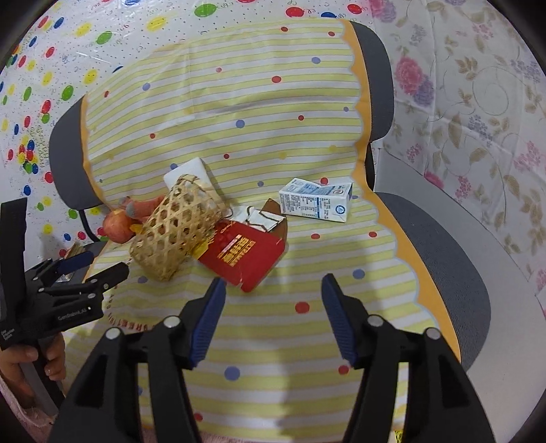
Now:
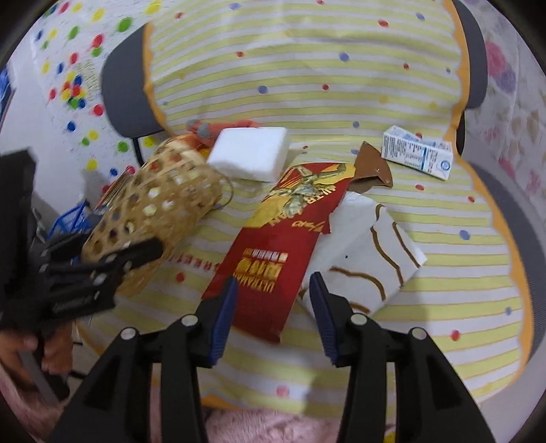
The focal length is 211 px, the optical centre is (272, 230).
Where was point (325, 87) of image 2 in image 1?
[226, 156]
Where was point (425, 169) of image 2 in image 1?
[322, 217]
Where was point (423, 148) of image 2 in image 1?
[316, 199]
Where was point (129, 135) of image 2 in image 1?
[74, 207]
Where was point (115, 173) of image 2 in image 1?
[68, 238]
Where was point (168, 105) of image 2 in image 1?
[103, 183]
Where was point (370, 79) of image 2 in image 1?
[267, 140]
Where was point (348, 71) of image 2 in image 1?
[245, 137]
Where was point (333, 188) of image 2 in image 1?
moved
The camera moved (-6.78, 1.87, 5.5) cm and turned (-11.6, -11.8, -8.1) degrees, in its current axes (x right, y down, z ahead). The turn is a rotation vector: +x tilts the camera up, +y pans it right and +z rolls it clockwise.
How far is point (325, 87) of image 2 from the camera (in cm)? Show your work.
Match in image 1: (226, 156)
Lens distortion: too large to triangulate
Estimated depth ≈ 25.9 cm
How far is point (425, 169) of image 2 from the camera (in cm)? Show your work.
Match in image 1: (322, 217)
Lens distortion: too large to triangulate
Estimated depth ≈ 22.5 cm
